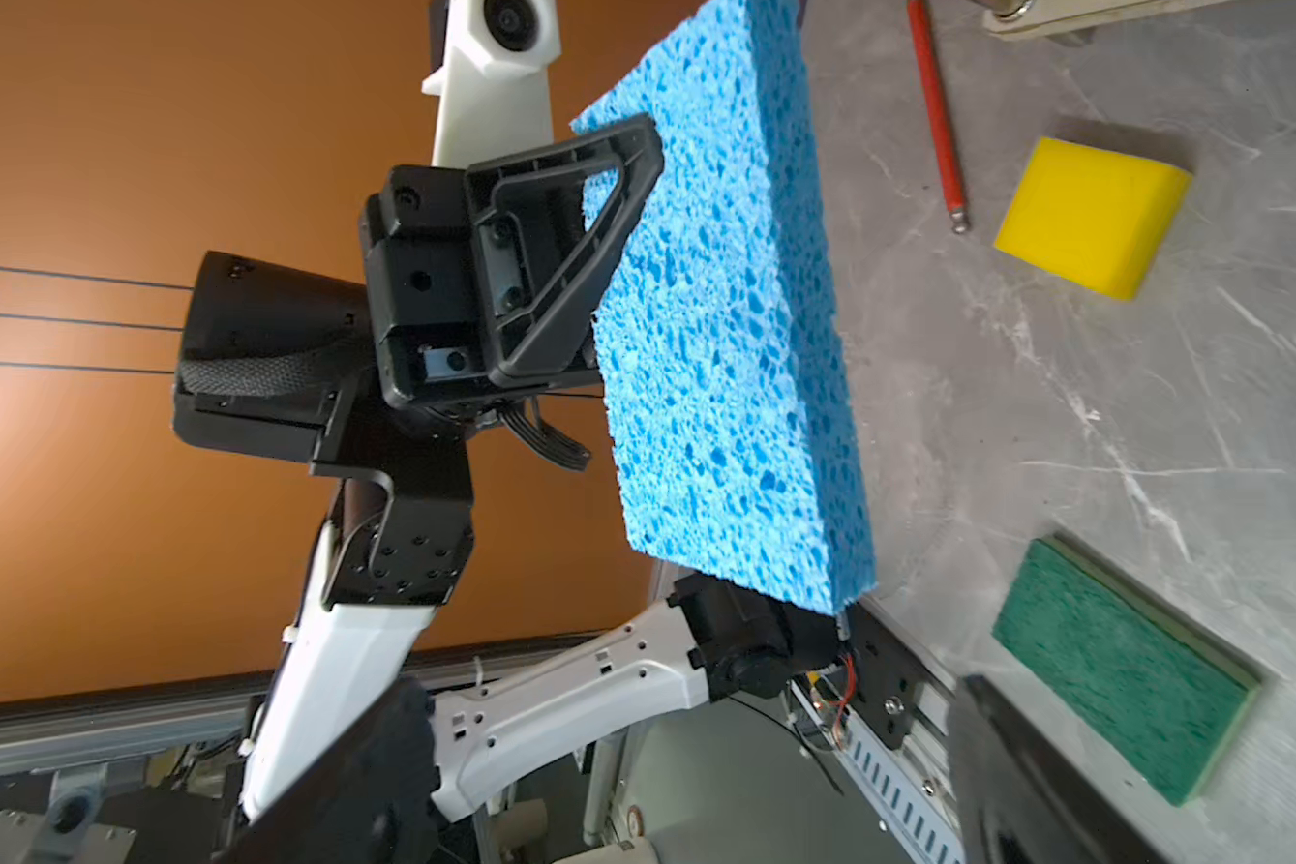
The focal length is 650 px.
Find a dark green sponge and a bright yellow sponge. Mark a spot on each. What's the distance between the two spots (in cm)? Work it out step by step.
Dark green sponge: at (1130, 665), depth ≈ 34.9 cm
Bright yellow sponge: at (1099, 201), depth ≈ 37.7 cm
Offset across the image ≈ 23.8 cm
Depth offset = 37.7 - 34.9 = 2.8 cm
Total distance = √(offset across the image² + depth offset²) = √(23.8² + 2.8²) = 24.0 cm
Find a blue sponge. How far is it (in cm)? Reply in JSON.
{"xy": [718, 311], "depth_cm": 14.7}
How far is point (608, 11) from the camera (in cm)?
65.6
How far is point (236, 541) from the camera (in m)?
0.634
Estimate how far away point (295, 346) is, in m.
0.247
